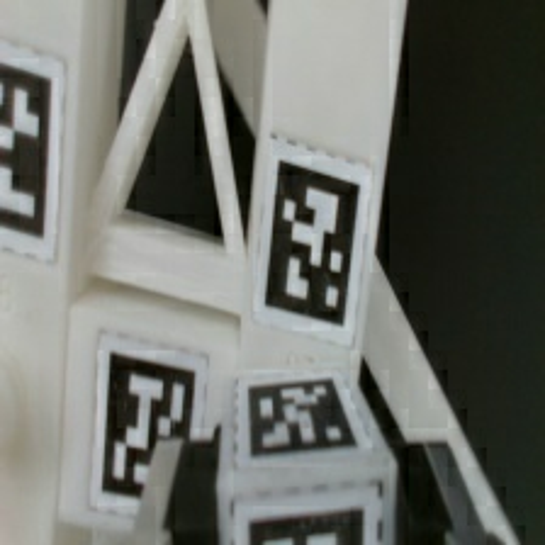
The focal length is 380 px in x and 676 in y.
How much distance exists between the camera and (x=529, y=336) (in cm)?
20.2

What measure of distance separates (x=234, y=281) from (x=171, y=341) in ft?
0.08

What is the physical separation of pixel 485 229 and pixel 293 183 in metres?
0.12

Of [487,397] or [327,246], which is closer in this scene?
[327,246]

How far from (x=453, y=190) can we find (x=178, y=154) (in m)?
0.14

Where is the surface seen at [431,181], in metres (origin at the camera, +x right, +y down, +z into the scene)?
(0.077, -0.024, 0.190)

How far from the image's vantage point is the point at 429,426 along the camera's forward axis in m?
0.16

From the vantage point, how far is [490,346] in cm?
20.1

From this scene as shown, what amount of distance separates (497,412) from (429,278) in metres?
0.06

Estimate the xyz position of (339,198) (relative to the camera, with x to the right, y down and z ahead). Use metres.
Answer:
(0.020, -0.012, 0.122)

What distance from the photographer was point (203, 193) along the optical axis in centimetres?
18.0

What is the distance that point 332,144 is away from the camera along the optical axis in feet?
0.39

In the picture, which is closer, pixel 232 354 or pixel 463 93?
pixel 232 354

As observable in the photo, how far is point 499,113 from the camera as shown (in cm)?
18.9

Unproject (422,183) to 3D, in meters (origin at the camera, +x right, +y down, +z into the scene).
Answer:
(0.072, -0.023, 0.190)

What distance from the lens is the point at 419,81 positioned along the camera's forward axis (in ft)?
0.60

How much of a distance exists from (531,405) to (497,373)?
22mm

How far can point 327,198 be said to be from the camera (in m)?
0.12

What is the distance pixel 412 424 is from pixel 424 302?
45 mm

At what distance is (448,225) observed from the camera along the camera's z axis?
194mm

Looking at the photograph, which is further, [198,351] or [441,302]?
[441,302]
